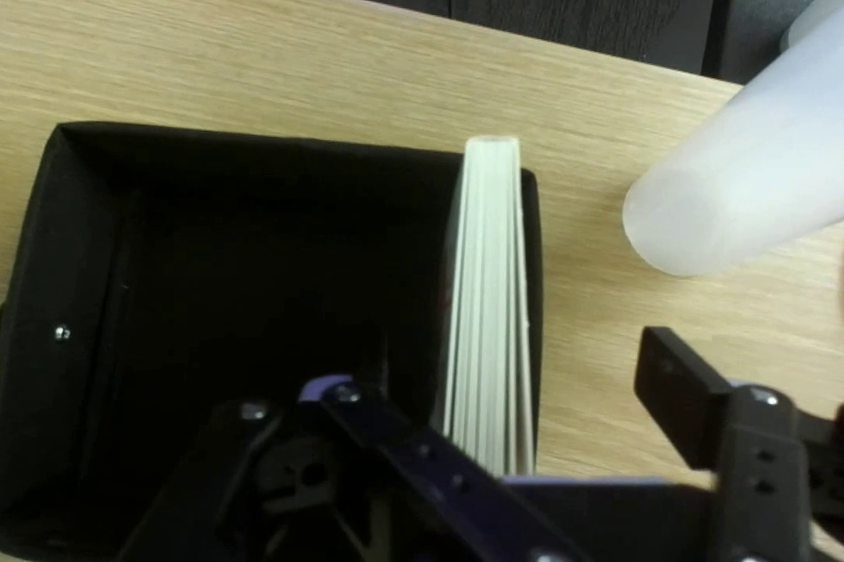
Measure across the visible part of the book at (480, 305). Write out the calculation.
True size ≈ 1.9 cm
Edge pixels: (450, 307), (527, 304)
Size in pixels = √((527 - 450)² + (307 - 304)²) = 77 px
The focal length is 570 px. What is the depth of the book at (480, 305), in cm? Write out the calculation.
Depth = focal length × true size / size in pixels = 570 × 1.9 / 77 = 14.1 cm
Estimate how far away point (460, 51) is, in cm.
27.3
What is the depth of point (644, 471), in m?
0.25
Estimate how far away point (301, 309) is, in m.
0.25
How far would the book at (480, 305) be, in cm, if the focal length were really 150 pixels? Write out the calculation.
Depth = focal length × true size / size in pixels = 150 × 1.9 / 77 = 3.7 cm
